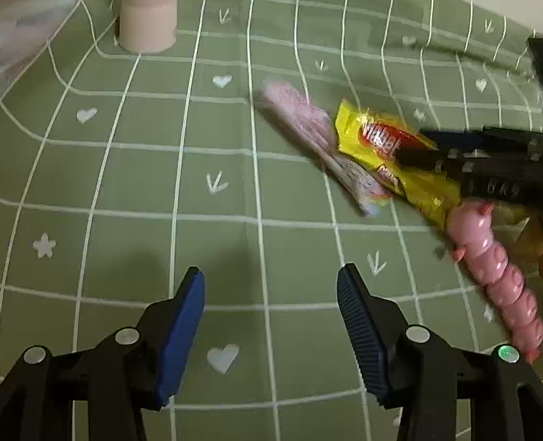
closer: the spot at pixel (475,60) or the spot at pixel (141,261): The spot at pixel (141,261)
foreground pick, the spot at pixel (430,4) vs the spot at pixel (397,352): The spot at pixel (397,352)
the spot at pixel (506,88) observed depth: 286 mm
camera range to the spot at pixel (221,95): 228 mm
